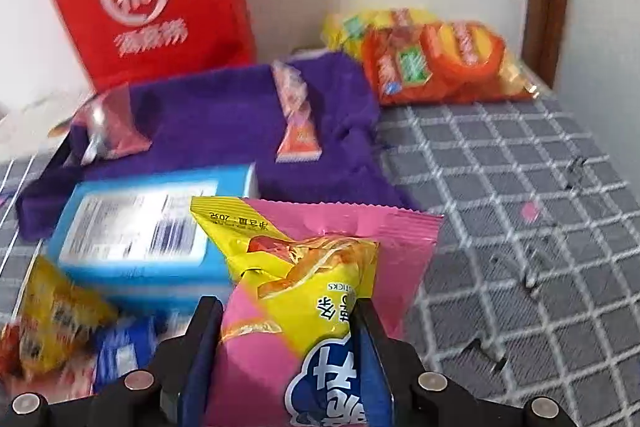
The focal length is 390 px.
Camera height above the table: 22 cm.
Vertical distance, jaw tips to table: 11 cm.
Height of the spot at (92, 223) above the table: 5 cm.
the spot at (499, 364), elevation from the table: 0 cm.
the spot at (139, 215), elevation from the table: 6 cm.
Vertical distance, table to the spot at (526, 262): 0 cm.
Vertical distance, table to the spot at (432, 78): 3 cm.
